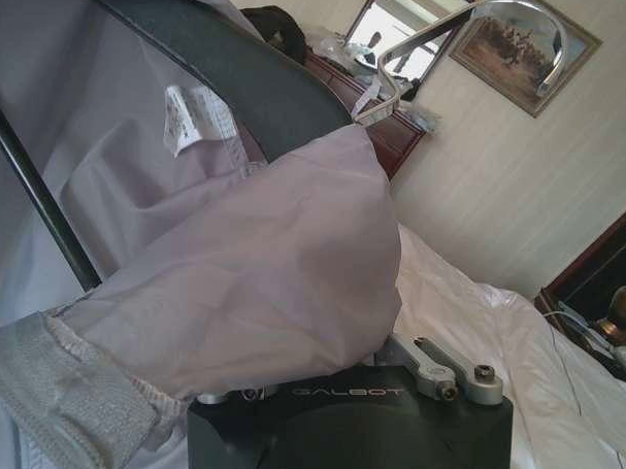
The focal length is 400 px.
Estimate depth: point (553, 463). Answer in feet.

2.3

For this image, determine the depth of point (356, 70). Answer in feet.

9.5

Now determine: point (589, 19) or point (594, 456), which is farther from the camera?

point (589, 19)

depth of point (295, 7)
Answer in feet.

10.7

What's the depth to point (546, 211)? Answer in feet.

10.5

